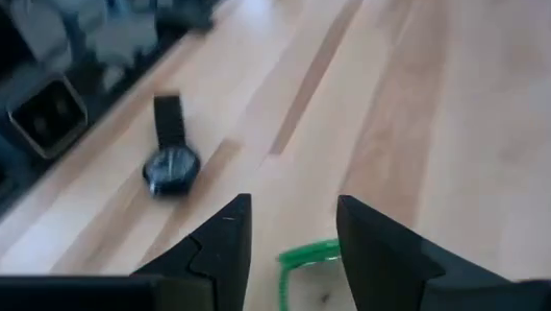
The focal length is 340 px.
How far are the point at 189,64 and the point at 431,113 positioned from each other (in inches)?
7.98

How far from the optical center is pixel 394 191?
210 millimetres

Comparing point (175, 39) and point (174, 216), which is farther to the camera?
point (175, 39)

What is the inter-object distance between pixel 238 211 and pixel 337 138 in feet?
0.520

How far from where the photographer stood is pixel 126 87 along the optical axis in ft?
0.918

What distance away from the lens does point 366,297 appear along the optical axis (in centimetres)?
8.3

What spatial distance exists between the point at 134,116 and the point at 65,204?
0.268 feet

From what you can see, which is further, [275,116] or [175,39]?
[175,39]

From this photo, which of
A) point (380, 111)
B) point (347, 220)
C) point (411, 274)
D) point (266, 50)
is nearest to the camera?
point (411, 274)

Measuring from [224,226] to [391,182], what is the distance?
0.158m

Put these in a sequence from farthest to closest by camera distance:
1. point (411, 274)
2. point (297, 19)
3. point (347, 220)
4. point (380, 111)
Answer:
point (297, 19) → point (380, 111) → point (347, 220) → point (411, 274)

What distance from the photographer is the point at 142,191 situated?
0.703 ft

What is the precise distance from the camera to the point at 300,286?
176mm

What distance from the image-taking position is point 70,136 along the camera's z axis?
0.757ft

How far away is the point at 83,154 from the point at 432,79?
0.890 ft

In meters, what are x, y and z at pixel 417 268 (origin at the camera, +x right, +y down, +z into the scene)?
(0.026, 0.021, 0.063)

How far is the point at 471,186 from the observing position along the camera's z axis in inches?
8.28

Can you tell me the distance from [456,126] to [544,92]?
0.082 metres

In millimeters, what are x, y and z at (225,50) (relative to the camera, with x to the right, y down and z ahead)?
(-46, -96, 307)

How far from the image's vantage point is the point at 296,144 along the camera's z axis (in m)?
0.235

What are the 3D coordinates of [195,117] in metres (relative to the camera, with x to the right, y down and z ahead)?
(-0.061, -0.029, 0.255)

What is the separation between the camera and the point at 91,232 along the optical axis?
0.647 feet

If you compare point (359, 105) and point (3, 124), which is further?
point (359, 105)
